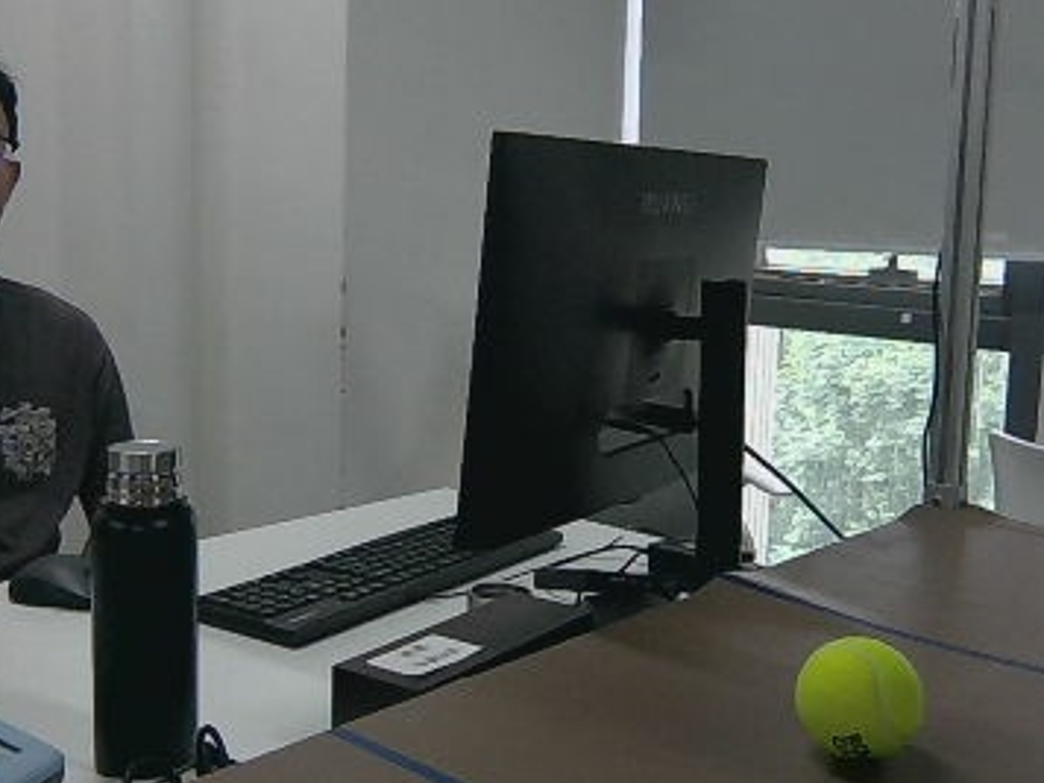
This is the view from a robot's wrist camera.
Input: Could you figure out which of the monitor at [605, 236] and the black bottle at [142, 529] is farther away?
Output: The monitor
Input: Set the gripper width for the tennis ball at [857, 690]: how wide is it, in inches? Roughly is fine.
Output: ~3 inches
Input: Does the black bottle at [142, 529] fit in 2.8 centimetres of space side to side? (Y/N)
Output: N
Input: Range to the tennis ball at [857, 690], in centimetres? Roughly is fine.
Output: ~74 centimetres
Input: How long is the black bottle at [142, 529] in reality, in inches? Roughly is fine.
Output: ~9 inches
